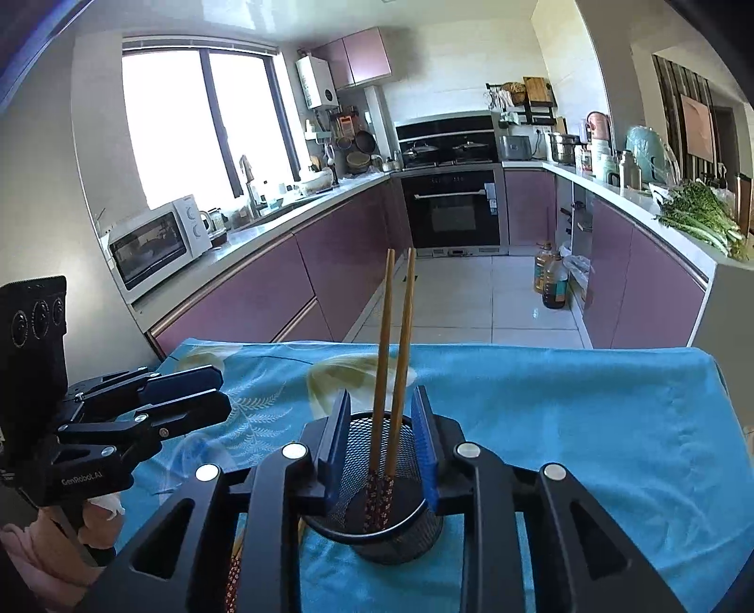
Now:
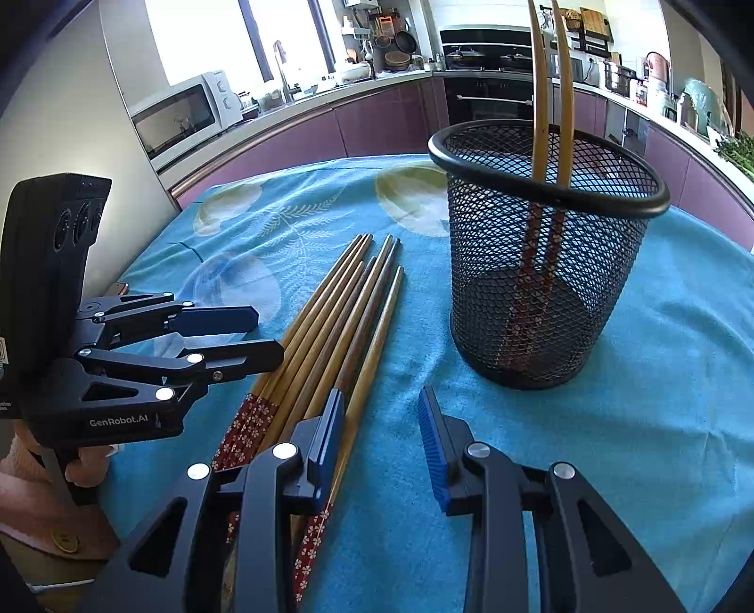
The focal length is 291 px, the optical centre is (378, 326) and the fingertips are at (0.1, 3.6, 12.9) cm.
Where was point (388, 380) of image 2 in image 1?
[306, 554]
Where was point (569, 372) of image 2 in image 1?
[421, 548]
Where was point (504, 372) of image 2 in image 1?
[371, 555]
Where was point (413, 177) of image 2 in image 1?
[335, 376]
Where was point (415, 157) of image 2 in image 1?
[341, 348]
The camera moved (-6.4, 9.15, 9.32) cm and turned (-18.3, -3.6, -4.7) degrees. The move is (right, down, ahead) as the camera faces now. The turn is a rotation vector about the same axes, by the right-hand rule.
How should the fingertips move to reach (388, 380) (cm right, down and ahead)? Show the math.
Same point in image 1: (306, 554)
Lens distortion: too large to triangulate
Depth ≈ 14.0 cm
Right of the camera = (x - centre x) * depth / focal length = (388 - 378) * 14.0 / 291 = 0.5 cm
Down from the camera = (y - centre y) * depth / focal length = (380 - 326) * 14.0 / 291 = 2.6 cm
Offset = (right, down, depth) - fingertips = (0.5, 2.6, 14.0) - (0.1, 3.6, 12.9) = (0.4, -1.0, 1.1) cm
Between the fingers? maybe
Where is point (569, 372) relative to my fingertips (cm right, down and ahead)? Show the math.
Same point in image 1: (421, 548)
Lens distortion: too large to triangulate
Depth ≈ 11.3 cm
Right of the camera ≈ 8.9 cm
Down from the camera ≈ 2.1 cm
Offset = (right, down, depth) - fingertips = (8.9, 2.1, 11.3) - (0.1, 3.6, 12.9) = (8.8, -1.5, -1.6) cm
Between the fingers? no
